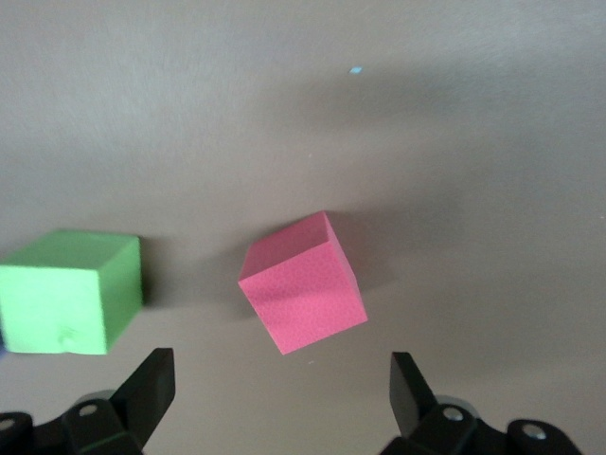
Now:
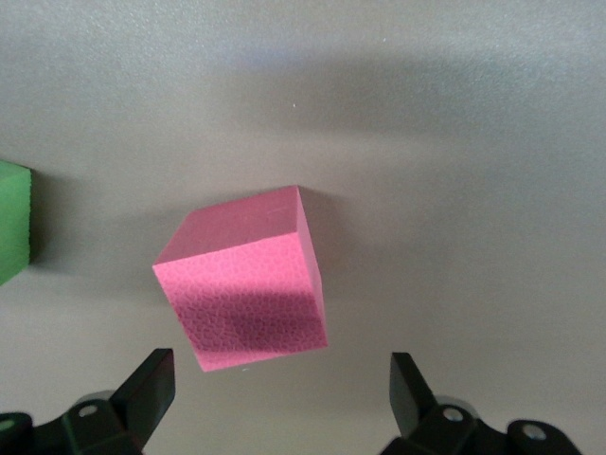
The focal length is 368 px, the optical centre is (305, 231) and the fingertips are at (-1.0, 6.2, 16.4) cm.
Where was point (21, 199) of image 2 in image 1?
[134, 260]
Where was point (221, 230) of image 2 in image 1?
[277, 250]
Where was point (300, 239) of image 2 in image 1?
[333, 245]
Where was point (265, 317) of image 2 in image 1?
[319, 305]
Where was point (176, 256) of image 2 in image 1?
[252, 272]
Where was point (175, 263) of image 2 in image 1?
[252, 278]
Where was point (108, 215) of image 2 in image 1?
[194, 258]
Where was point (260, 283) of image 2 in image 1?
[312, 281]
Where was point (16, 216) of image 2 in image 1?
[134, 271]
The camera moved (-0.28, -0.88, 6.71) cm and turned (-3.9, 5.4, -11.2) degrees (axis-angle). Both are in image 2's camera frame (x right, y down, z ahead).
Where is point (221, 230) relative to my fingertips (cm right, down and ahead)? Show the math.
Match in image 1: (277, 250)
Lens distortion: small
Without the rotation = (277, 250) rotated by (3.9, -5.4, 11.2) degrees = (241, 216)
Shift in x = 241 − 221 = 20 px
Pixels from centre = 241 − 305 = -64 px
Depth = (focal length × move right − pixels from centre × move ahead) ÷ shift = (368 × (-0.28) − (-64) × 6.71) ÷ 20 = (-103.04 − (-429.44)) ÷ 20 = 326.4 ÷ 20 = 16.3 cm
Right of the camera = (x − centre x) × depth ÷ focal length = (221 − 305) × 16.3 ÷ 368 = -3.7 cm
Down from the camera = (y − centre y) × depth ÷ focal length = (230 − 231) × 16.3 ÷ 368 = 0.0 cm
From the fingertips = (right, down, depth) − fingertips = (-3.7, 0.0, 16.3) − (-1.0, 6.2, 16.4) = (-2.7, -6.2, -0.1) cm
Would the fingertips close on that exact spot? no
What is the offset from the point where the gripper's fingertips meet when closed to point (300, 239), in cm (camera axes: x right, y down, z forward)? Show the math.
Match in image 1: (333, 245)
Lens distortion: small
Without the rotation = (333, 245) rotated by (3.9, -5.4, 11.2) degrees = (298, 222)
Shift in y = 222 − 239 = -17 px
Pixels from centre = 222 − 231 = -9 px
Depth = (focal length × move down − pixels from centre × move ahead) ÷ shift = (368 × (-0.88) − (-9) × 6.71) ÷ (-17) = (-323.84 − (-60.39)) ÷ (-17) = -263.45 ÷ (-17) = 15.5 cm
Right of the camera = (x − centre x) × depth ÷ focal length = (300 − 305) × 15.5 ÷ 368 = -0.2 cm
Down from the camera = (y − centre y) × depth ÷ focal length = (239 − 231) × 15.5 ÷ 368 = 0.3 cm
From the fingertips = (right, down, depth) − fingertips = (-0.2, 0.3, 15.5) − (-1.0, 6.2, 16.4) = (0.8, -5.9, -0.9) cm
Would the fingertips close on that exact spot? no
